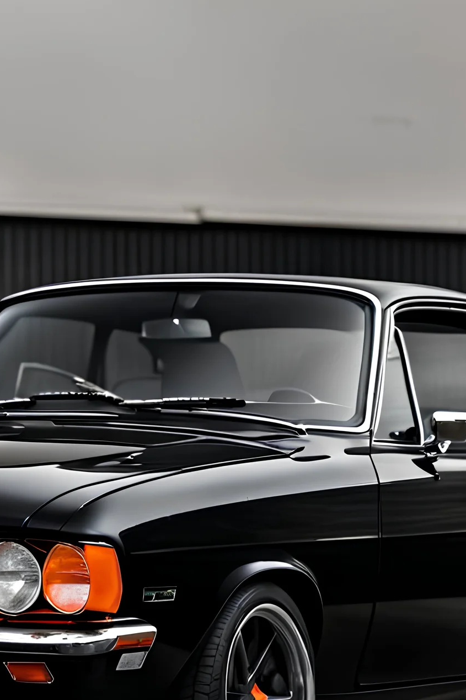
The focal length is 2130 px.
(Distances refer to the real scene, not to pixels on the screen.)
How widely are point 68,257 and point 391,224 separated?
1.98 metres

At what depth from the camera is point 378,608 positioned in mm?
6558

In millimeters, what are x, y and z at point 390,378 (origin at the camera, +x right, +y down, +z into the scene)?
(517, 95, 7040)

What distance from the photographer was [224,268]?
12501 mm

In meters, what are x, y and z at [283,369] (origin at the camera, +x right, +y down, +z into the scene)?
(0.17, 0.06, 7.00)

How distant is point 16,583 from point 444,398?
24.5 feet

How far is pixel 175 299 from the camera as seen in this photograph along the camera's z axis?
23.9 ft

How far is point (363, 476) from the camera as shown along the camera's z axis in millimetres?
6587

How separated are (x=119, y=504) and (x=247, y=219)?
7.05 meters

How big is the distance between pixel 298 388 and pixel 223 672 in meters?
1.45

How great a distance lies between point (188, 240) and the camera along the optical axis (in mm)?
12487

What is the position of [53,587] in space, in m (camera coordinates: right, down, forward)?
(-0.46, 0.61, 5.48)

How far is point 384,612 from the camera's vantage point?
259 inches

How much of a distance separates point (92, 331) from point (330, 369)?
36.5 inches

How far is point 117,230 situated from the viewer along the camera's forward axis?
487 inches

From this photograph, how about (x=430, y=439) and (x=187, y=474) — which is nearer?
(x=187, y=474)

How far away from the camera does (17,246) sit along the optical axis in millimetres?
12217

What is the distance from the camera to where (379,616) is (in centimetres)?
656

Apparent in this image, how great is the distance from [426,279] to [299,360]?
610 cm
